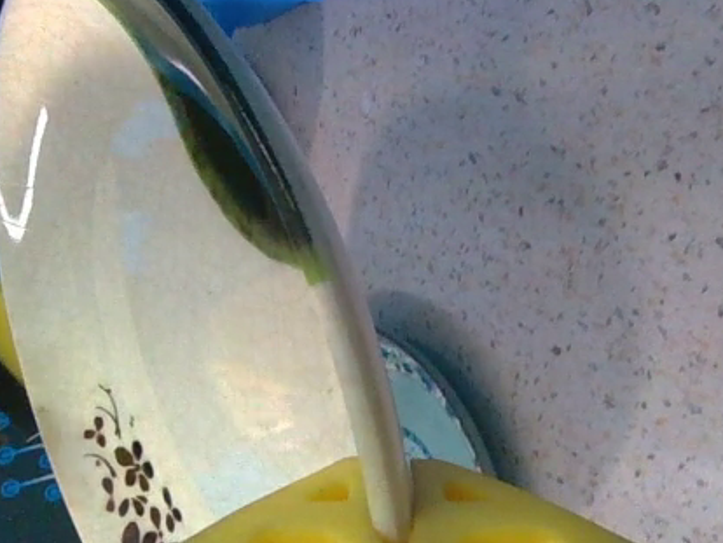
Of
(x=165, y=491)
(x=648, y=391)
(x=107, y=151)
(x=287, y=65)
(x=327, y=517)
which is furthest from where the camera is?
(x=287, y=65)

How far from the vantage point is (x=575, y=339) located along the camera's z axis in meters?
0.219

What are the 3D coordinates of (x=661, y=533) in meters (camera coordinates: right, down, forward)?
(0.089, 0.077, 0.200)

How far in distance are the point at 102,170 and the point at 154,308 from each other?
34 mm

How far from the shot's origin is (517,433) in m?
0.249

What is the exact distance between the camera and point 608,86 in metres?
0.193

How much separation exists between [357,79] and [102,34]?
18.8 cm

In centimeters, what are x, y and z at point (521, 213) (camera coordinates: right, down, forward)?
(5.4, -2.0, 23.0)

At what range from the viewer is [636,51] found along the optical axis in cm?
18.3

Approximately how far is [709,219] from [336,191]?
0.189m

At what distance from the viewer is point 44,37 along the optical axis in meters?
0.131

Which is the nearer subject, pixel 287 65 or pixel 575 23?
pixel 575 23

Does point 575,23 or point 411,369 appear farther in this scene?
point 411,369

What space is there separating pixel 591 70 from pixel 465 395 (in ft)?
0.440

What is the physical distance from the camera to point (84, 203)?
0.164 meters

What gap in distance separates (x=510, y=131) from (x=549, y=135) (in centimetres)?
1.7

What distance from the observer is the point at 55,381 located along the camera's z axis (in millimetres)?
183

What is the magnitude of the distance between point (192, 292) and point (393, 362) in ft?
0.527

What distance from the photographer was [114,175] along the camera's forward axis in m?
0.154

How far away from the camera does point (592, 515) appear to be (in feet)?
0.739

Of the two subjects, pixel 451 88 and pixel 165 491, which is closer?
pixel 165 491

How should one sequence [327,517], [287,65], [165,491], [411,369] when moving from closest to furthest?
[327,517] < [165,491] < [411,369] < [287,65]

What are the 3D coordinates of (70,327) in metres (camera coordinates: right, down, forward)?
(-0.074, 0.014, 0.179)
